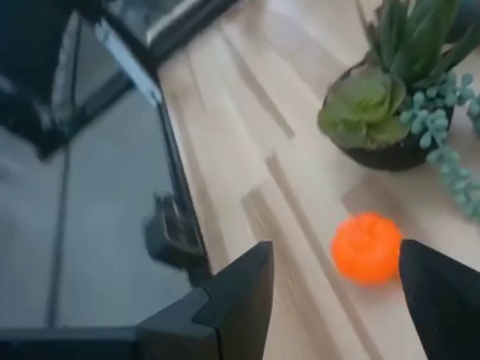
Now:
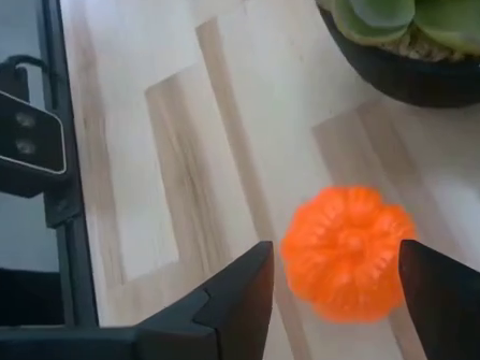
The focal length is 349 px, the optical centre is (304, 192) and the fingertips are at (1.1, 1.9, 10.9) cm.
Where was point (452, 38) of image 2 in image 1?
[385, 136]
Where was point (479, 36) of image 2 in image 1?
[395, 133]
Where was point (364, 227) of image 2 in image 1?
[371, 229]
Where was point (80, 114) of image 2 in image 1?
[202, 220]
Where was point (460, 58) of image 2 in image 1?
[393, 144]
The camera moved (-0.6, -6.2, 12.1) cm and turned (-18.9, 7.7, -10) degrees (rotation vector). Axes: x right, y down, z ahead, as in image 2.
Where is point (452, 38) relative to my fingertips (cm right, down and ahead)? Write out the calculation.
In image 1: (385, 136)
Lens distortion: small
Without the rotation = (385, 136) rotated by (18.9, -7.7, 10) degrees = (362, 23)
Shift in x = 362 - 452 = -90 px
Pixels from centre = 362 - 304 = 58 px
Depth = (focal length · move right - pixels from centre · move ahead) / shift = (349 · (-0.6) - 58 · 12.1) / (-90) = (-209.4 - 701.8) / (-90) = -911.2 / (-90) = 10.1 cm
Right of the camera = (x - centre x) · depth / focal length = (452 - 304) · 10.1 / 349 = 4.3 cm
Down from the camera = (y - centre y) · depth / focal length = (38 - 192) · 10.1 / 349 = -4.5 cm
Offset = (right, down, depth) - fingertips = (4.3, -4.5, 10.1) - (1.1, 1.9, 10.9) = (3.2, -6.4, -0.8) cm
Would the fingertips close on that exact spot? no
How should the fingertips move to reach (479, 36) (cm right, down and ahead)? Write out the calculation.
In image 1: (395, 133)
Lens distortion: small
Without the rotation = (395, 133) rotated by (18.9, -7.7, 10) degrees = (373, 22)
Shift in x = 373 - 479 = -106 px
Pixels from centre = 373 - 304 = 69 px
Depth = (focal length · move right - pixels from centre · move ahead) / shift = (349 · (-0.6) - 69 · 12.1) / (-106) = (-209.4 - 834.9) / (-106) = -1044.3 / (-106) = 9.9 cm
Right of the camera = (x - centre x) · depth / focal length = (479 - 304) · 9.9 / 349 = 5.0 cm
Down from the camera = (y - centre y) · depth / focal length = (36 - 192) · 9.9 / 349 = -4.4 cm
Offset = (right, down, depth) - fingertips = (5.0, -4.4, 9.9) - (1.1, 1.9, 10.9) = (3.9, -6.3, -1.0) cm
Would the fingertips close on that exact spot? no
